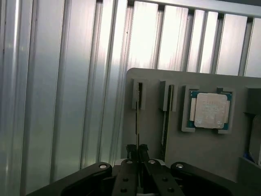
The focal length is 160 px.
The grey holder @ (204, 155) is how far from the camera? Measure in cm.
=> 21.4 centimetres.
Report the depth value at the surface at (33, 117). Measure in cm.
=> 21.1 centimetres.
Give an estimate of the distance between the grey holder @ (204, 155) and the square silver processor @ (210, 110). Measure in cm.
=> 6.3 centimetres.
How far does the camera sit from the square silver processor @ (210, 110)? Measure in cm.
=> 19.7 centimetres.
How far does the surface at (47, 53) lie from the point of view of this shot? Measure in cm.
=> 20.7 centimetres.
What's the depth of the surface at (76, 131) in this frame? Measure in cm.
=> 21.4 centimetres.
Estimate the distance between the camera and the surface at (121, 54). Measure in cm.
=> 21.0 centimetres.
Can you tell how far the surface at (44, 104) is from the camera? Measure in cm.
=> 21.1 centimetres.
